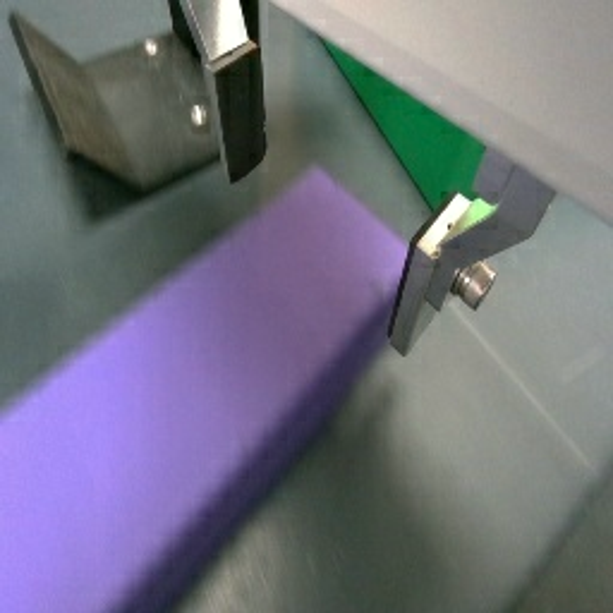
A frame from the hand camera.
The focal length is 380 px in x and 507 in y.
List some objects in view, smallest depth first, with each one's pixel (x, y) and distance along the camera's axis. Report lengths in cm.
- purple rectangular block: [130, 463], 10.4 cm
- metal bracket: [446, 257], 10.8 cm
- green object: [441, 159], 19.3 cm
- metal bracket: [147, 113], 23.1 cm

